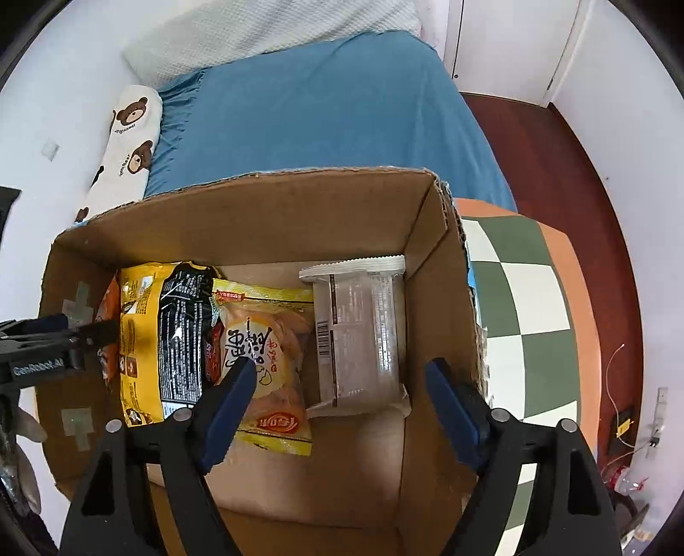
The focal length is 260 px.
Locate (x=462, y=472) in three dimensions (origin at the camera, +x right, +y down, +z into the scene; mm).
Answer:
(55, 82, 88)

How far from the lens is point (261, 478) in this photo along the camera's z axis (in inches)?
6.76

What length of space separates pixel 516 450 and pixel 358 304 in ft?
0.42

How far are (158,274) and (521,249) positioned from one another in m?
0.34

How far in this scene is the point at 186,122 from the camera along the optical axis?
2.557 ft

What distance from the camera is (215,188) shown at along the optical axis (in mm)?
120

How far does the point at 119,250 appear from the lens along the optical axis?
16.8cm

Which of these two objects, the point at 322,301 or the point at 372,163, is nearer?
the point at 322,301

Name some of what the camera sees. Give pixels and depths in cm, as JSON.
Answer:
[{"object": "brown cardboard box", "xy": [257, 214], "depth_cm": 14.3}]

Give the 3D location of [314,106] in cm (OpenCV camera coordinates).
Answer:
(-7.9, -57.2, 68.6)

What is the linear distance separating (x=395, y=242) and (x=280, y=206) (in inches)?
3.22

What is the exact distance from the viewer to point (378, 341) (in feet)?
0.54

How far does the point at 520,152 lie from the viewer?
3.424 feet

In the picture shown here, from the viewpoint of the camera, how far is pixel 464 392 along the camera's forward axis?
81mm

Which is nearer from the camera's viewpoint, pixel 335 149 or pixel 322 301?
pixel 322 301

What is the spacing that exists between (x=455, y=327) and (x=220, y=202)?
0.446 ft

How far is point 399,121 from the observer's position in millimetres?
613
